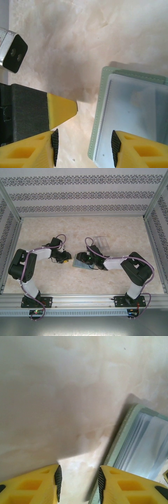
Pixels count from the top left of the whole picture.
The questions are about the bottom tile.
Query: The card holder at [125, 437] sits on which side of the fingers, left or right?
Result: right
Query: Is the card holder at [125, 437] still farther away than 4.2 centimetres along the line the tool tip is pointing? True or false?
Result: False
